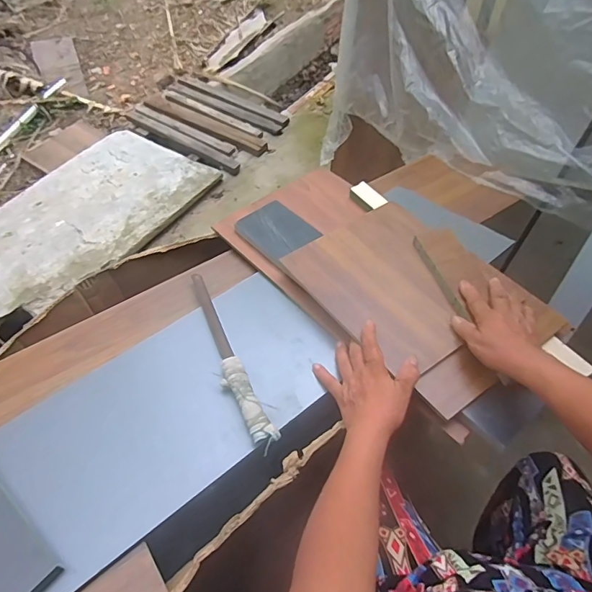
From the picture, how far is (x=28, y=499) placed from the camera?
50.6cm

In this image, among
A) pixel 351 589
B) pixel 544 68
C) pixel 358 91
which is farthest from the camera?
pixel 358 91

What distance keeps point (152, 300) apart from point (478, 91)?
75.0 cm

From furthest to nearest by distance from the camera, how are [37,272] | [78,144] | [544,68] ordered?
[78,144]
[37,272]
[544,68]

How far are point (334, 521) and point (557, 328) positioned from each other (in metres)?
0.423

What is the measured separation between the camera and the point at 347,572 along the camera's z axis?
357mm

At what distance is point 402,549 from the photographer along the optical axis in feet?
1.679

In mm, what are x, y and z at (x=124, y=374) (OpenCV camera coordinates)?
(-247, 117, 638)

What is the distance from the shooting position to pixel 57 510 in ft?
1.672

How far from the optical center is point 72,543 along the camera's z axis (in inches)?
18.85

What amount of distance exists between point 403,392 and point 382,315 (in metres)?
0.129

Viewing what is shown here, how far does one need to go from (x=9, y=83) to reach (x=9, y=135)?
44.0 centimetres

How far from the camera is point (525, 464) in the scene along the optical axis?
66.8cm

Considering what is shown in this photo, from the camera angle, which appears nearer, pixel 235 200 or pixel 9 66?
pixel 235 200

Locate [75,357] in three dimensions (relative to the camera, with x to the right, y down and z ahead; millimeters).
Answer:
(-321, 92, 643)

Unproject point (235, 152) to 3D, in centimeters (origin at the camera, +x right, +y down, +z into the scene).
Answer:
(-25.4, -58.9, 189.3)

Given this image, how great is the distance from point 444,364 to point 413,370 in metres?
0.059

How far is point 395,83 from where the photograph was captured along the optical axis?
1.065m

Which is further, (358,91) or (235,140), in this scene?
(235,140)

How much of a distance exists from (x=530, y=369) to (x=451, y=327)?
5.28 inches

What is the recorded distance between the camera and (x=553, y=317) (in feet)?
2.038

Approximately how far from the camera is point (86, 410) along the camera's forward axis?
596 mm

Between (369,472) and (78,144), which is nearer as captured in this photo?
(369,472)
